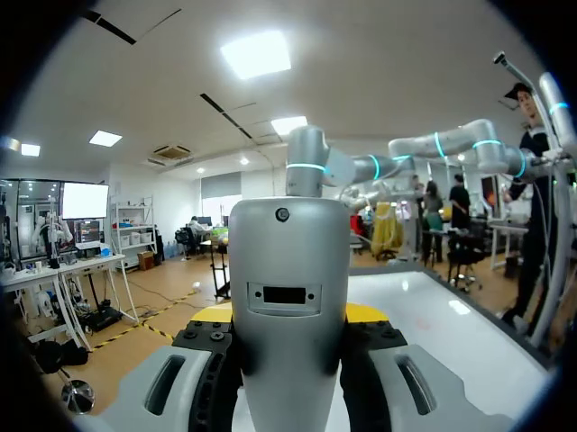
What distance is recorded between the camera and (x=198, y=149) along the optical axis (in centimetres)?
365.6

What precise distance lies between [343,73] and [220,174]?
4597 mm

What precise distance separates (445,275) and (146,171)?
21.668 feet

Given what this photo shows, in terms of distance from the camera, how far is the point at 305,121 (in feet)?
9.732

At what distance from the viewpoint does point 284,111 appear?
8.570ft

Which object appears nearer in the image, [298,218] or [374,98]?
[298,218]

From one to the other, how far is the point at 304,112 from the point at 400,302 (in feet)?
9.910

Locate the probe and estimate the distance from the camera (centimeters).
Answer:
[288,288], 6.8 centimeters

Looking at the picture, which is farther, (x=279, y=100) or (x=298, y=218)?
(x=279, y=100)

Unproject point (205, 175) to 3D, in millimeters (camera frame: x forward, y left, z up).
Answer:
(5209, 2650, 1446)

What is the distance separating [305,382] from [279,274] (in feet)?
0.182

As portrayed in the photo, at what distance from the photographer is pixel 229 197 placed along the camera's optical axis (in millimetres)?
5293

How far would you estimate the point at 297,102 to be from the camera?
7.746ft

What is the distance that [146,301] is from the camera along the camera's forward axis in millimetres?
1823

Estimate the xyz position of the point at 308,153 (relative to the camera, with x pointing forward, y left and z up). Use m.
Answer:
(0.439, -0.038, 0.168)

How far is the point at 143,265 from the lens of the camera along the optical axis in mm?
3207

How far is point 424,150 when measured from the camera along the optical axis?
558mm

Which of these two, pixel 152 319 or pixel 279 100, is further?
pixel 279 100
